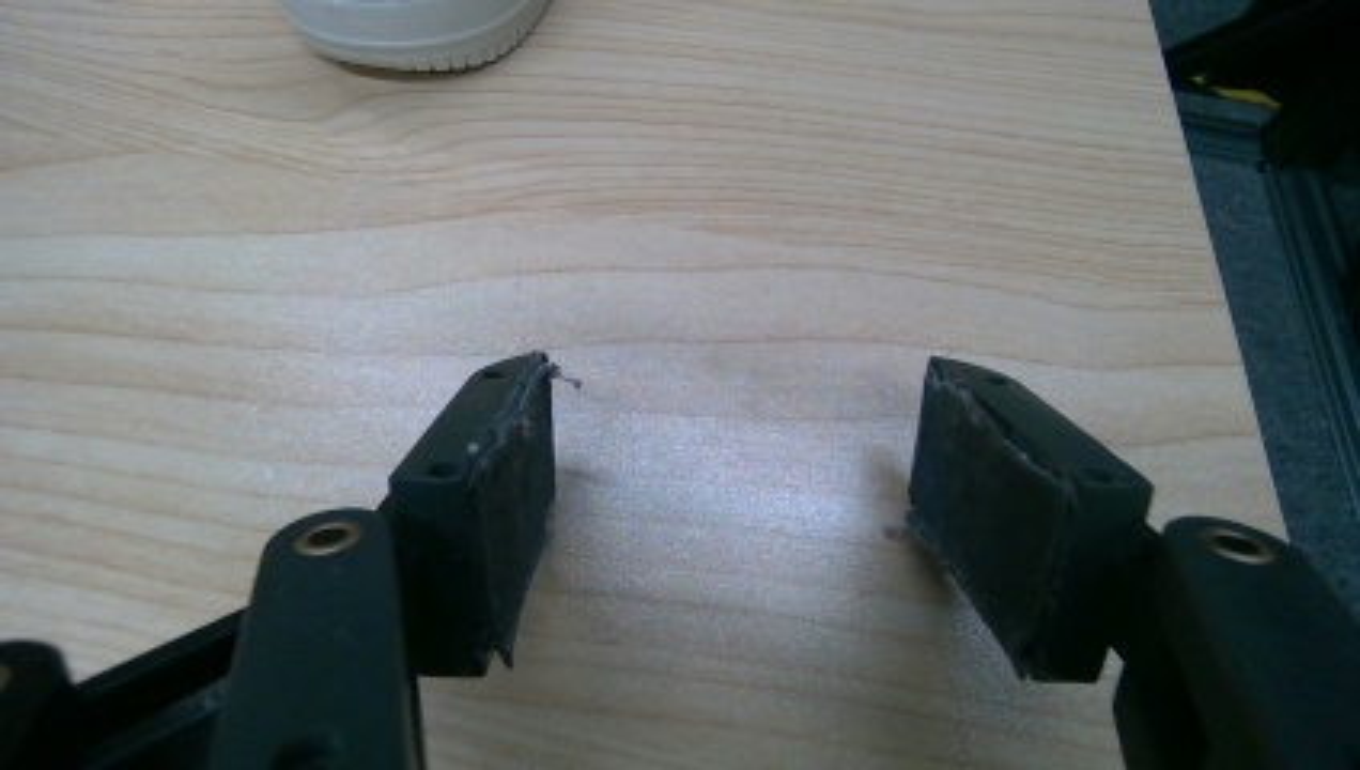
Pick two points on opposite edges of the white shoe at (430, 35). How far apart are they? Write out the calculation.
True size ≈ 4.8 cm
Endpoints: (299, 35), (527, 35)
Size in the image = 527 - 299 = 228 px
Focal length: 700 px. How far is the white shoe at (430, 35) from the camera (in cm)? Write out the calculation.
Distance = focal length × true size / size in the image = 700 × 4.8 / 228 = 14.7 cm
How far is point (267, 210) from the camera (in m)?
0.136
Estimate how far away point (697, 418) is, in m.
0.115
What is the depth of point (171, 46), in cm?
16.0
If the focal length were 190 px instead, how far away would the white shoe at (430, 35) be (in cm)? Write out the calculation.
Distance = focal length × true size / size in the image = 190 × 4.8 / 228 = 4.0 cm
